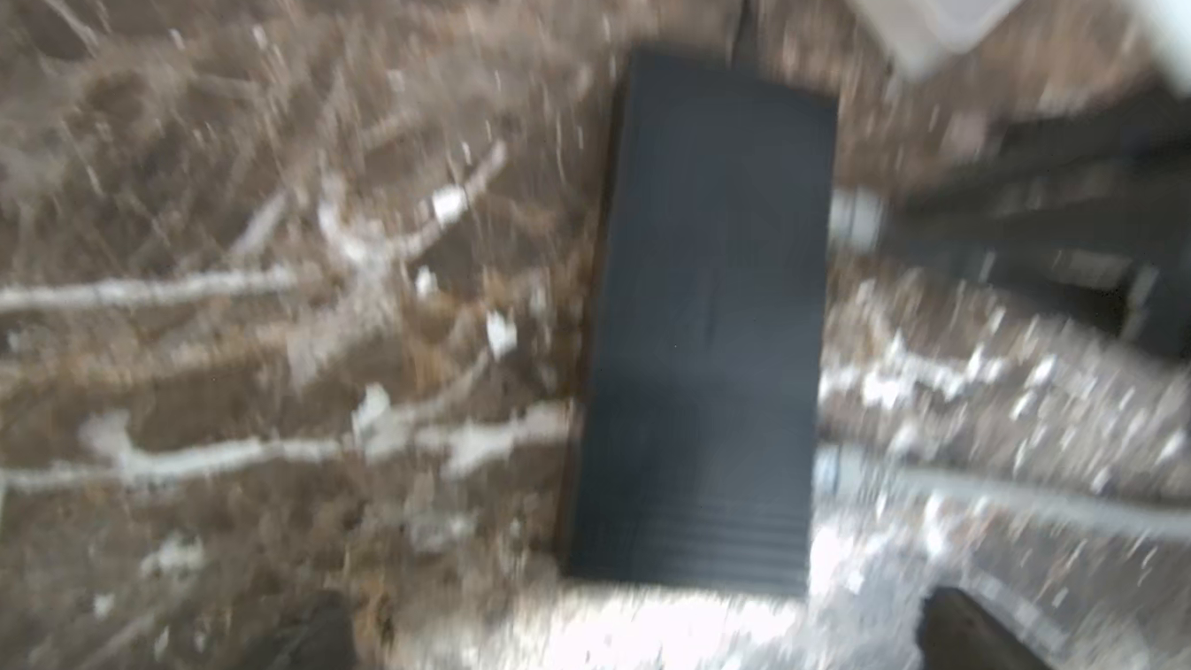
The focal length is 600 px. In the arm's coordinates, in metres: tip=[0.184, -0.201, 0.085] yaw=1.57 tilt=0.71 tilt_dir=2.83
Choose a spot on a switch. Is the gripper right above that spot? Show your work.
Switch: pixel (701, 310)
Going straight down, the gripper lands at: (568, 557)
Offset right in the image ≈ 0.035 m
Offset up in the image ≈ 0.058 m
Image right, in the arm's axes = (cos(yaw), sin(yaw)) = (cos(1.57), sin(1.57)) = (0.001, 1.000)
Image up, in the arm's axes = (-sin(yaw), cos(yaw)) = (-1.000, 0.001)
Move = offset right × image right + offset up × image up = 0.035 × (0.001, 1.000) + 0.058 × (-1.000, 0.001) = (-0.058, 0.035) m
Target = tip + move = (0.184, -0.201) + (-0.058, 0.035) = (0.126, -0.166) m
Distance to move = √((-0.058)² + 0.035²) = 0.068 m
Lined up (within 0.02 m)? 0.068 ≥ 0.02, so no
